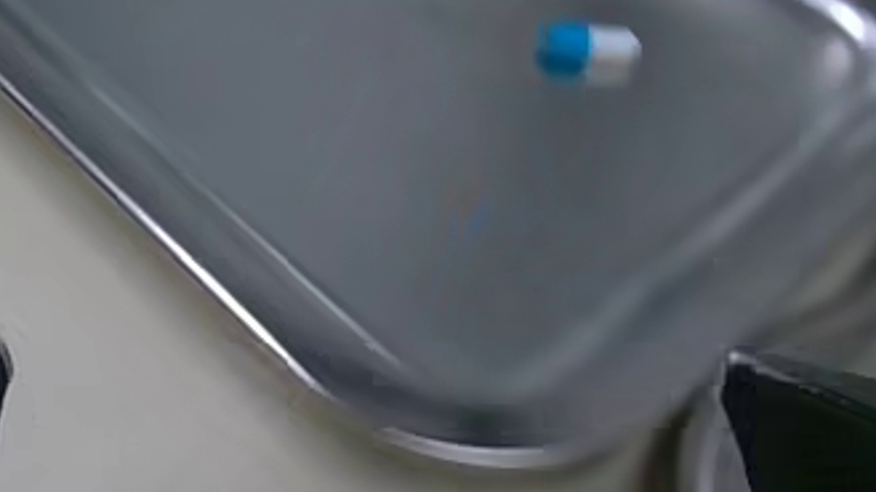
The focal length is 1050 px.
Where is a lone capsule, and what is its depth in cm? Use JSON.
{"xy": [589, 51], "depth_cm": 25.5}
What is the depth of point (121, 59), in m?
0.26
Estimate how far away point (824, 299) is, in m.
0.20
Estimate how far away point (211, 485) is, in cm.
19.5
